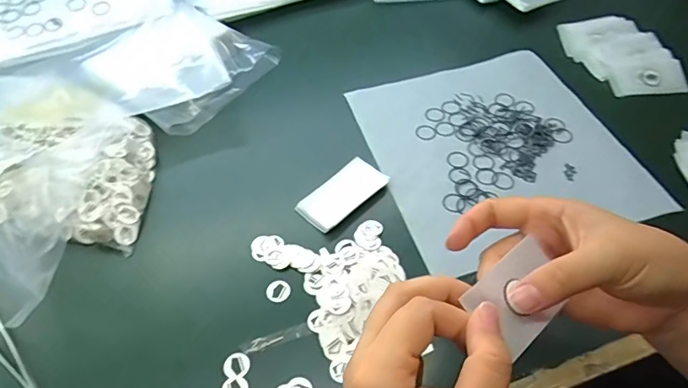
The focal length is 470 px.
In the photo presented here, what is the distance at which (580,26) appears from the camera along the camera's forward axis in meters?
0.566

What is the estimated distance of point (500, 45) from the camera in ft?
2.056

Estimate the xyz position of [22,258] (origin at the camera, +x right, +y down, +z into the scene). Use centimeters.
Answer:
(-26.6, 5.3, 38.8)

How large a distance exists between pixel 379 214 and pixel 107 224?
240 mm

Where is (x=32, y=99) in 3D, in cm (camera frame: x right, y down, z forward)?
(-31.2, -9.4, 47.0)

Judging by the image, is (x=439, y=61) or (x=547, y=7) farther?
(x=439, y=61)

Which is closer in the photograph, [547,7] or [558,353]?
[558,353]

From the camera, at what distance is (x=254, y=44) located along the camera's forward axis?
55.6cm

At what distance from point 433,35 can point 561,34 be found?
0.166 meters

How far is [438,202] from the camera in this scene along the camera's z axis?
432 mm

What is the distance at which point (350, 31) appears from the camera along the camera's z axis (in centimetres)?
64.1

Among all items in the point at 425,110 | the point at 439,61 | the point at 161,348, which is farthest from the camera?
the point at 439,61

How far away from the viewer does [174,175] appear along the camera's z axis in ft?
1.532

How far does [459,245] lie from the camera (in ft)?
0.941

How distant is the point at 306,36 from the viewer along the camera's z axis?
0.640 meters

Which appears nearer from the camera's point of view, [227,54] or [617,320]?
[617,320]

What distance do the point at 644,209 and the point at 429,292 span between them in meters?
0.285

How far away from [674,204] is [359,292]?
0.294 m

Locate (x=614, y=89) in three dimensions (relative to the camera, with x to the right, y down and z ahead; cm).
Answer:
(29.8, -11.5, 51.8)

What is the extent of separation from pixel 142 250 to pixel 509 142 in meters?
0.367

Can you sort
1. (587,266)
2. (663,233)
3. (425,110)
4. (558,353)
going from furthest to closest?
(425,110)
(558,353)
(663,233)
(587,266)

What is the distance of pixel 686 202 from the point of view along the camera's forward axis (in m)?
0.420

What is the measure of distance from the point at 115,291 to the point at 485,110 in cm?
40.3
